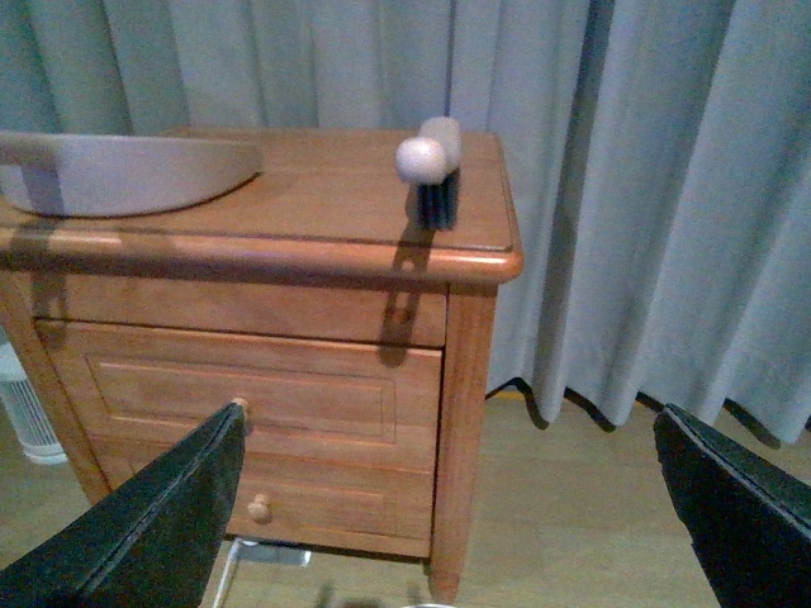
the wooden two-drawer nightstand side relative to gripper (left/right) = Left.
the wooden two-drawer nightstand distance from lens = 397 mm.
